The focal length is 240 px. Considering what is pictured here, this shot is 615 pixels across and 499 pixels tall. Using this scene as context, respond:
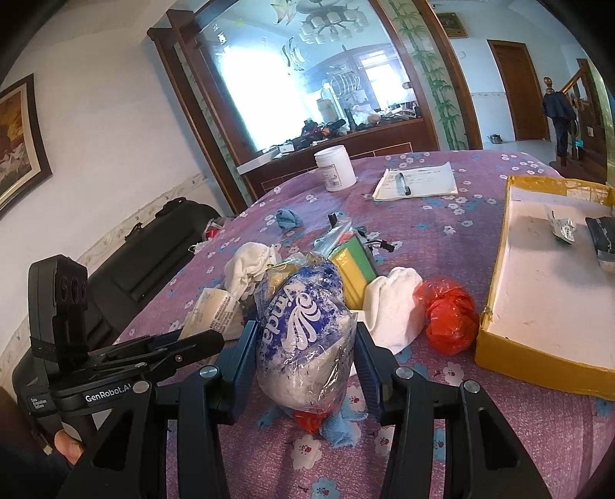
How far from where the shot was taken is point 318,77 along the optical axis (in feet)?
3.625

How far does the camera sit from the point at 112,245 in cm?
113.4

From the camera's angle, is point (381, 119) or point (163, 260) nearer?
point (381, 119)

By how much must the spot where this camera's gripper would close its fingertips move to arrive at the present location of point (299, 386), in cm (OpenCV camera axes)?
(-0.3, 1.7, -3.5)

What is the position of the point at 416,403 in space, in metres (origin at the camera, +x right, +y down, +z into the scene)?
(0.036, 0.044, 0.059)

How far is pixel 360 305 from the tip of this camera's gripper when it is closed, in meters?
0.066

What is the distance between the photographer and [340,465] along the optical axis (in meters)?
0.111

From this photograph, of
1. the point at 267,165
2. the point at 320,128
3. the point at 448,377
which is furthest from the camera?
the point at 267,165

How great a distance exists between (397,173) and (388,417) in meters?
0.582

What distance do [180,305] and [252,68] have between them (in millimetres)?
1744

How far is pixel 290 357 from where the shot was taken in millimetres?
97

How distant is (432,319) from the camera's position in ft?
0.483

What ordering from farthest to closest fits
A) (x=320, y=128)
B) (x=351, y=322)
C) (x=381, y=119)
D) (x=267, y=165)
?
(x=267, y=165) > (x=320, y=128) > (x=381, y=119) > (x=351, y=322)

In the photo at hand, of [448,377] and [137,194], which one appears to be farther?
[137,194]

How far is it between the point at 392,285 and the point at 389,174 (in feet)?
1.500

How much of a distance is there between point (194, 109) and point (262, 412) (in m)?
1.956

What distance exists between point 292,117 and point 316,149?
1.413 feet

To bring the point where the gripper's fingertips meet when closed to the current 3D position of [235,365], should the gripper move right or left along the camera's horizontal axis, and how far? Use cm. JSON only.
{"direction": "left", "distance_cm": 2.7}

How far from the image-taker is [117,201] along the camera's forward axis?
1164 mm

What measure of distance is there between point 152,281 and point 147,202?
1.996ft

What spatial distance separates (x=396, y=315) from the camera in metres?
0.163

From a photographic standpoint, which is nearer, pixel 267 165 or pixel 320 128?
pixel 320 128

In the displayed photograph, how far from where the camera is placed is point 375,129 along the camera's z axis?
3.367ft

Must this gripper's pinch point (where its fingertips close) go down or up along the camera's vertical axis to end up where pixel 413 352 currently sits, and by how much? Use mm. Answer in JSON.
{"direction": "down", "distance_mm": 34}

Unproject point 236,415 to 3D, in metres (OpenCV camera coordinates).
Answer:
(-0.023, 0.051, 0.066)

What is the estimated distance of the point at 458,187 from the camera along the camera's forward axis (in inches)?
14.46

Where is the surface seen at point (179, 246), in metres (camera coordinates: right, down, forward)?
(-0.778, -0.117, 1.338)
